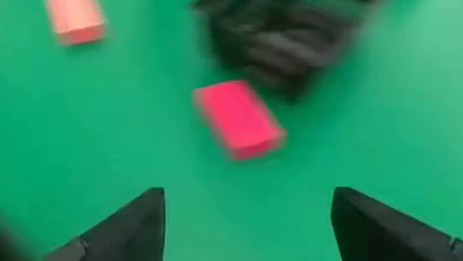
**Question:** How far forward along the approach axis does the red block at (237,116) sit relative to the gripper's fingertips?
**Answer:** about 164 millimeters

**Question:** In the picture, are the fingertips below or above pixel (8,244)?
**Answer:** above

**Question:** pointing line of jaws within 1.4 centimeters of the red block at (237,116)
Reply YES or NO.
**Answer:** NO

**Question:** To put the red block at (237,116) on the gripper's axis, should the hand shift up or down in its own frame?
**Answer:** down

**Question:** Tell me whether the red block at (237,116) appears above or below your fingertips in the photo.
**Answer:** above

